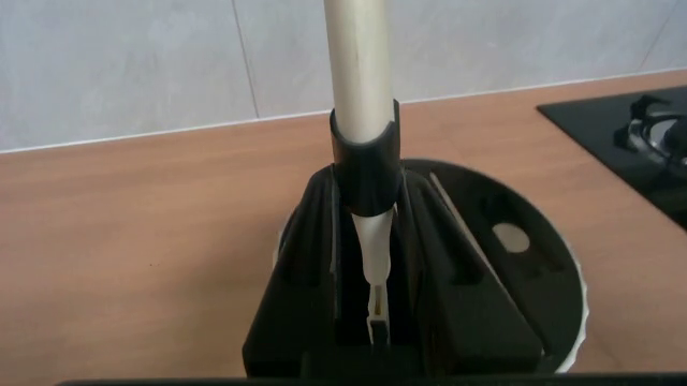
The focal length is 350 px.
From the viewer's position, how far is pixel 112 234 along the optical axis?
438mm

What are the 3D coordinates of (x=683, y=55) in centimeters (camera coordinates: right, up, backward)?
(79.4, 33.0, -80.4)

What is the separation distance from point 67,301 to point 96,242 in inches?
3.25

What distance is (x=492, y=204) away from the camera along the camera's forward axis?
0.630ft

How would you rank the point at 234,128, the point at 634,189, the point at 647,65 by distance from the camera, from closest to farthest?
1. the point at 634,189
2. the point at 234,128
3. the point at 647,65

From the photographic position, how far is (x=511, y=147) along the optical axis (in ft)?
1.952

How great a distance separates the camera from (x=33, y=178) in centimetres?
52.1

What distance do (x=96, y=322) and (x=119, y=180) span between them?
0.242 metres

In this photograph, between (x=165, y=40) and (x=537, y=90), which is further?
(x=537, y=90)

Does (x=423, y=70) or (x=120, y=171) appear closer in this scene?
(x=120, y=171)

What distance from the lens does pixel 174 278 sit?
390 mm

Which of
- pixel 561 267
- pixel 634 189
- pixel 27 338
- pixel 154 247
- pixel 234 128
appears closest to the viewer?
pixel 561 267

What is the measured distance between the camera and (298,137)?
2.007 feet

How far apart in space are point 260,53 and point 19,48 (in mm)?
347

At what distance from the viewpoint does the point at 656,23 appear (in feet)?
2.373

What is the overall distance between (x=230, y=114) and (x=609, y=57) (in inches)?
32.20

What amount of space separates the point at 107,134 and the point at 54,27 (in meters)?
0.184

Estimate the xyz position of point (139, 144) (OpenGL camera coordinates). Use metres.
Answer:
(-0.347, 0.090, -0.595)

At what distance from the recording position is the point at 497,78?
2.393 feet

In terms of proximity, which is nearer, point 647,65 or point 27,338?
point 27,338

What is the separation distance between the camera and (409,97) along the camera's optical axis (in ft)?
2.291

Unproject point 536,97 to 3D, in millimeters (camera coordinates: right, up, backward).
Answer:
(393, 203, -702)

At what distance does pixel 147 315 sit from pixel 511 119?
65.1 cm
